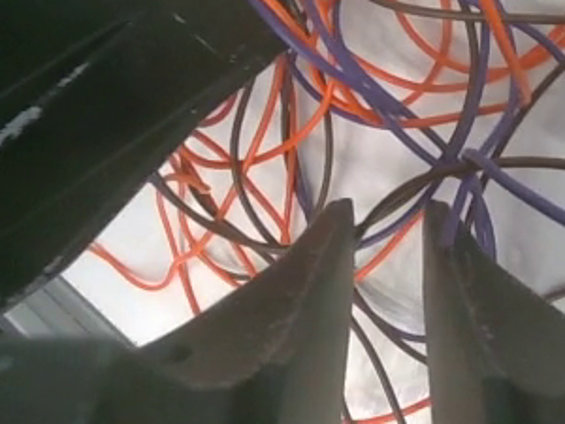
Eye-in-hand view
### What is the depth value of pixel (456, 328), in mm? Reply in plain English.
Along the camera's viewing axis, pixel (456, 328) is 85 mm out.

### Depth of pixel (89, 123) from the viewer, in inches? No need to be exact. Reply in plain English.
The estimated depth of pixel (89, 123) from the camera is 5 in.

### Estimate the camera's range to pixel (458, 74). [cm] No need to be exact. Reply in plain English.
Pixel (458, 74) is at a depth of 17 cm.

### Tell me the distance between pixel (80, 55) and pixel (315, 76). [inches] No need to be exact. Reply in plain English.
Measured point to point, pixel (80, 55) and pixel (315, 76) are 3 in apart.

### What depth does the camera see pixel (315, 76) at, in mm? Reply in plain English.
Pixel (315, 76) sits 194 mm from the camera.

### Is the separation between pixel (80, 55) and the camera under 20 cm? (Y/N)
Y

